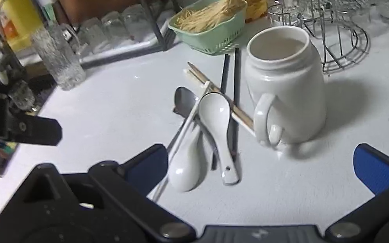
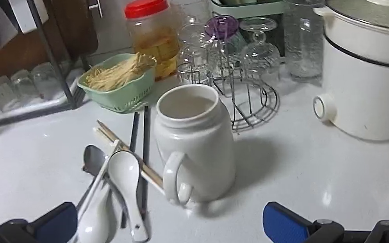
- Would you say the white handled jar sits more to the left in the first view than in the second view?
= no
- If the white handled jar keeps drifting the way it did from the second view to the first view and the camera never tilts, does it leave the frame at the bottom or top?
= top
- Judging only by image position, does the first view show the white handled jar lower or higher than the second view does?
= higher
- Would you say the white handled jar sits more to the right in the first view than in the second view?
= yes
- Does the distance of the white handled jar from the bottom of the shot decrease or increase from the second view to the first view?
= increase
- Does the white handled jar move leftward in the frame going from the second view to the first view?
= no
